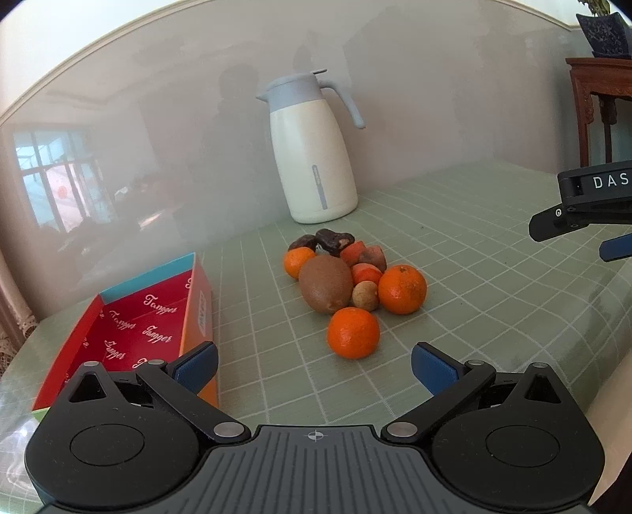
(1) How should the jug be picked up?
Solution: Grip it firmly by its side handle and keep it upright.
(2) Compute the depth of the round orange mandarin @ <352, 332> in camera coordinates. (in centimetres) No need to be exact. Format: JSON
Solution: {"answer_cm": 20}
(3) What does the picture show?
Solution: A robot gripper faces a table with a green tiled-pattern cover, holding an open box, a pile of fruit and other small items, and a tall white jug.
(4) I want to know how far the red cardboard box @ <130, 328> is from the camera. (in centimetres) No need to be exact. Format: JSON
Solution: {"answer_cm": 34}
(5) Quick check: how far is the point at <292, 34> from the red cardboard box @ <130, 328>? (in centimetres) No need to be exact. Format: JSON
Solution: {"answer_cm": 61}
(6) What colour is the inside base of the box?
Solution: Dark red
